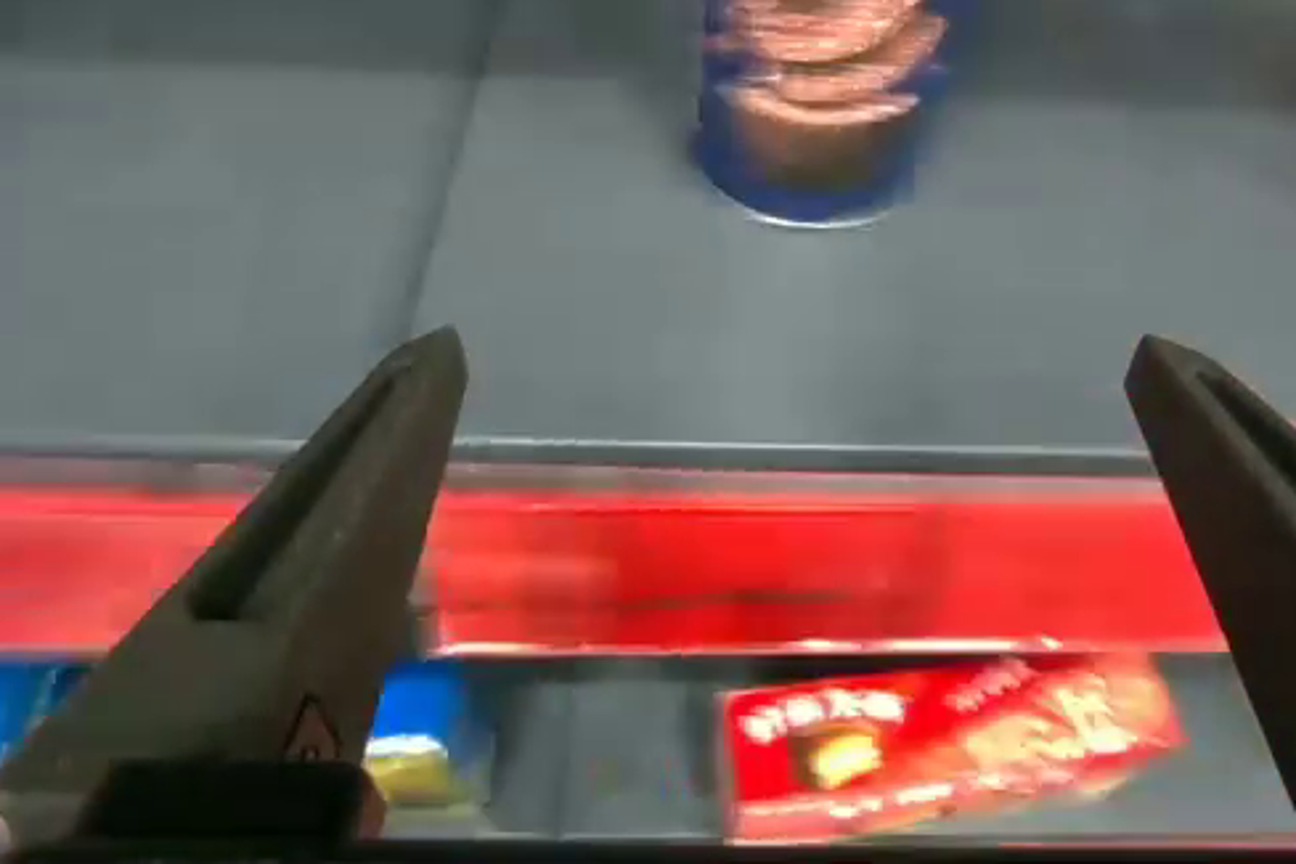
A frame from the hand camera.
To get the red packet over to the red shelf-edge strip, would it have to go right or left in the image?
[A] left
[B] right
A
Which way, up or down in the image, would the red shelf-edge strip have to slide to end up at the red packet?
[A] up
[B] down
B
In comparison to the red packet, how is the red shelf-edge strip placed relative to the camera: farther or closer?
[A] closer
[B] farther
A
